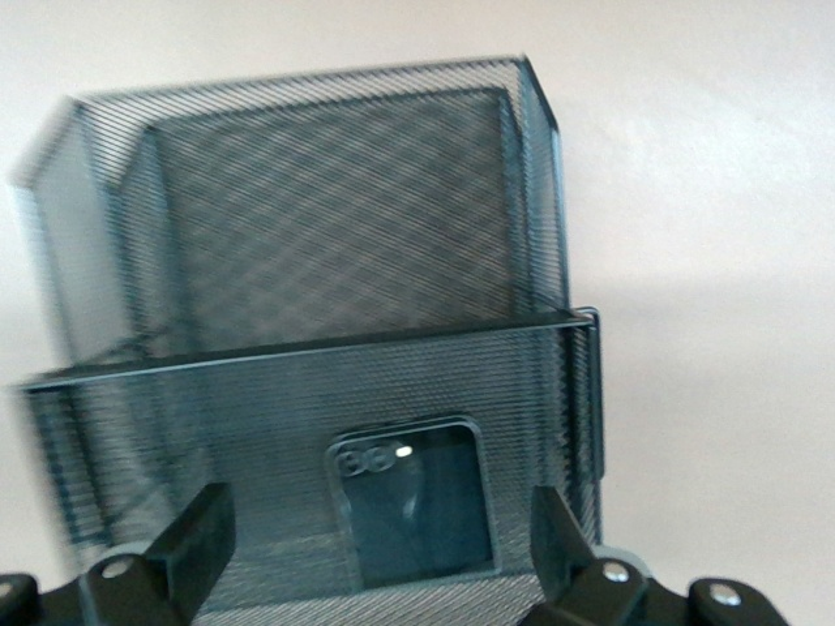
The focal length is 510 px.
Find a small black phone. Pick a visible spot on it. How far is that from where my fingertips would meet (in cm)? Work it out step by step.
Where the fingertips would meet: at (387, 498), depth ≈ 16.4 cm
Small black phone: at (410, 481), depth ≈ 24.6 cm
Forward = object depth - fingertip depth = 24.6 - 16.4 = 8.2 cm
Right of the fingertips ≈ 0.6 cm
Down from the fingertips ≈ 2.2 cm
Distance = √(forward² + right² + down²) = √(8.2² + 0.6² + 2.2²) = 8.5 cm
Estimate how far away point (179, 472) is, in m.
0.320
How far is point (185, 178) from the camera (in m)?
0.344
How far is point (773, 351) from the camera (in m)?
0.386
